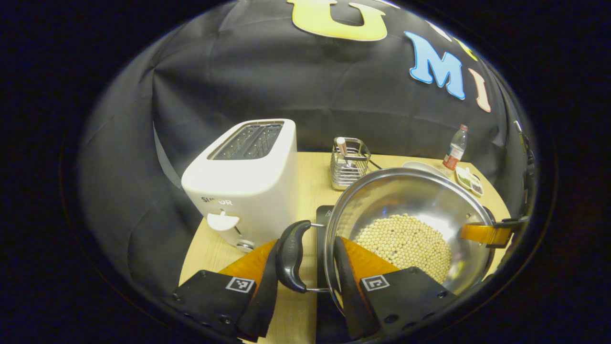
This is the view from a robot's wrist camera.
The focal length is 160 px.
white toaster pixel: (244, 181)
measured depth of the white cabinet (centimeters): no white cabinet in this image
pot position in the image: (405, 225)
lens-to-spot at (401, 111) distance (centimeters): 38.7
